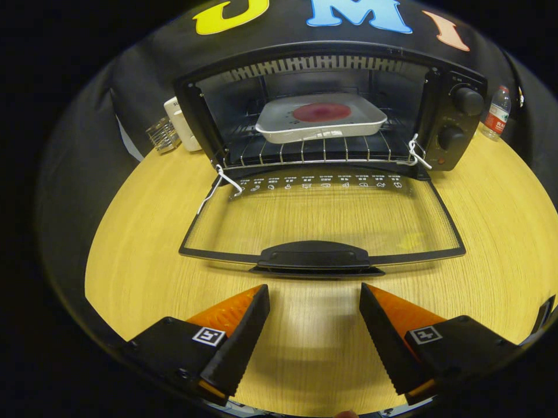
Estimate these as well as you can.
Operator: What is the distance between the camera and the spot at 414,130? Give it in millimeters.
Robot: 159
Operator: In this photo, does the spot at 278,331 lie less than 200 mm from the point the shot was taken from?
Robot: yep
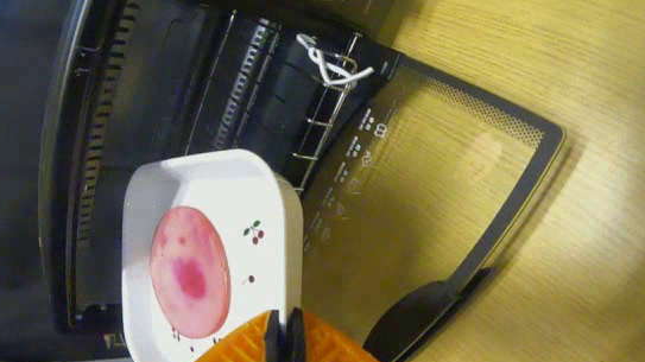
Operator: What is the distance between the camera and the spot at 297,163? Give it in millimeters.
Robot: 260
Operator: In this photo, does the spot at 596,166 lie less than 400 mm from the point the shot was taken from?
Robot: yep
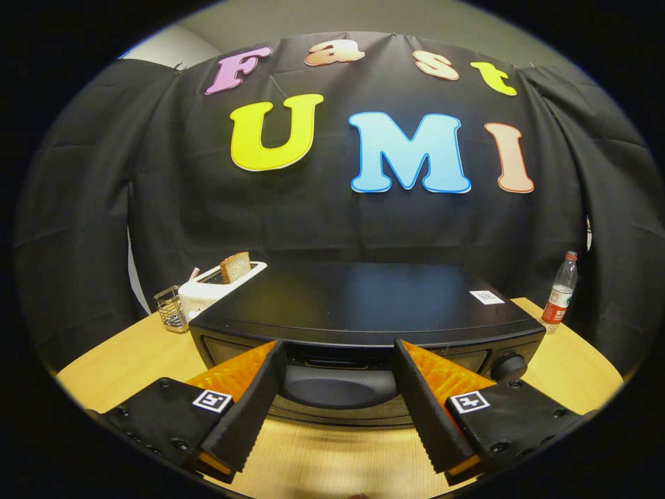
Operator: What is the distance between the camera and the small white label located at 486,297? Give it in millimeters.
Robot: 198
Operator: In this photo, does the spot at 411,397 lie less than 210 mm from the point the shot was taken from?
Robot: yep
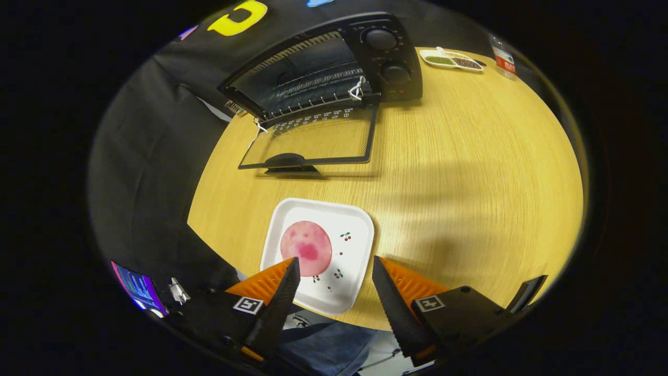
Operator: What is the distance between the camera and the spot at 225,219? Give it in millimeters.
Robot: 335
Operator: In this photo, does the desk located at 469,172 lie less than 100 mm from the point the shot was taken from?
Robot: nope
